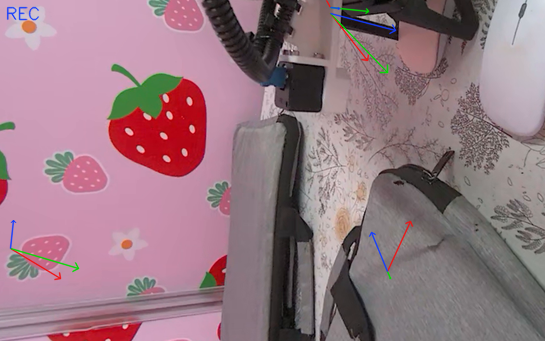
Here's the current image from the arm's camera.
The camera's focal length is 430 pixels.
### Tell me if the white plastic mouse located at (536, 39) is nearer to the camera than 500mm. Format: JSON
{"answer": true}

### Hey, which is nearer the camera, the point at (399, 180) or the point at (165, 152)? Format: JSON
{"answer": "point at (399, 180)"}

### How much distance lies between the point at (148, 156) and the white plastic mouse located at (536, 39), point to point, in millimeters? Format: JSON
{"answer_mm": 731}

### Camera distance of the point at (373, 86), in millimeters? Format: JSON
{"answer_mm": 418}

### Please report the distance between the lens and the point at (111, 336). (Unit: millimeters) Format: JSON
{"answer_mm": 887}

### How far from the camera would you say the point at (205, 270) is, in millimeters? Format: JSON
{"answer_mm": 965}

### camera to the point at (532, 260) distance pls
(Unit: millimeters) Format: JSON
{"answer_mm": 245}

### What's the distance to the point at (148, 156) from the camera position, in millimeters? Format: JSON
{"answer_mm": 846}

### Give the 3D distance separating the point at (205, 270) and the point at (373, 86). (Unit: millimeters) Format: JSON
{"answer_mm": 652}

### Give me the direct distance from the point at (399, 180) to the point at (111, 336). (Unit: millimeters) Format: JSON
{"answer_mm": 732}

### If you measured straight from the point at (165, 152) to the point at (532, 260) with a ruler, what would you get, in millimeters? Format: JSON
{"answer_mm": 705}

